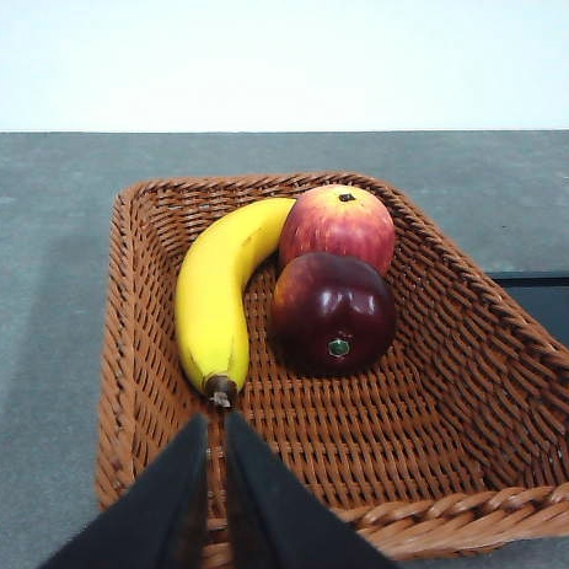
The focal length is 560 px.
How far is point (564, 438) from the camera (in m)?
0.22
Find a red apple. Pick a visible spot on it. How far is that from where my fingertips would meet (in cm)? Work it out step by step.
Where the fingertips would meet: pixel (221, 429), depth ≈ 12.3 cm
Red apple: pixel (339, 220), depth ≈ 32.0 cm
Forward = object depth - fingertip depth = 32.0 - 12.3 = 19.7 cm
Right of the fingertips ≈ 7.0 cm
Down from the fingertips ≈ -7.3 cm
Straight-line distance = √(forward² + right² + down²) = √(19.7² + 7.0² + (-7.3)²) = 22.1 cm
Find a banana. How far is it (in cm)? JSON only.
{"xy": [220, 263], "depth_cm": 32.0}
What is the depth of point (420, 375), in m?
0.30
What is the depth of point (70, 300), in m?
0.38
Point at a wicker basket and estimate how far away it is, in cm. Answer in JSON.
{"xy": [457, 449], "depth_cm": 25.9}
